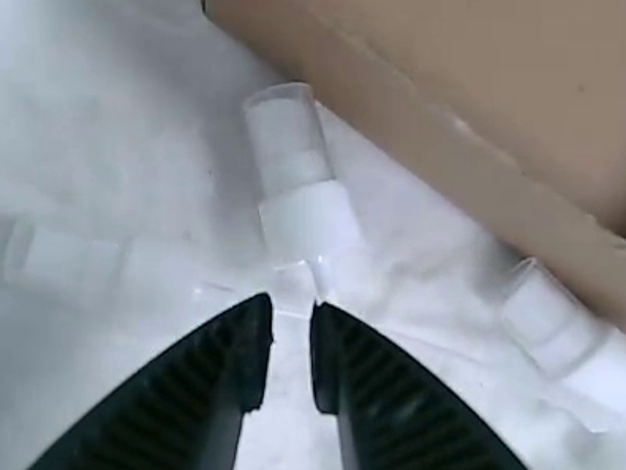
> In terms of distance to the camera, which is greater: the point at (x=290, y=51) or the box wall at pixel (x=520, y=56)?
The box wall at pixel (x=520, y=56)
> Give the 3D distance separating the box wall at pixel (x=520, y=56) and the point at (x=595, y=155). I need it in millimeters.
Around 37 mm
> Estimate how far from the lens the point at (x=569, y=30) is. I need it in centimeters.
Around 21.6 cm
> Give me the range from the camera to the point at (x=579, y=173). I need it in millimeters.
Around 210 mm
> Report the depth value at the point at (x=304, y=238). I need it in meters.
Around 0.187 m
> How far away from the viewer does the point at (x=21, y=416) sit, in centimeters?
Around 17.8 cm
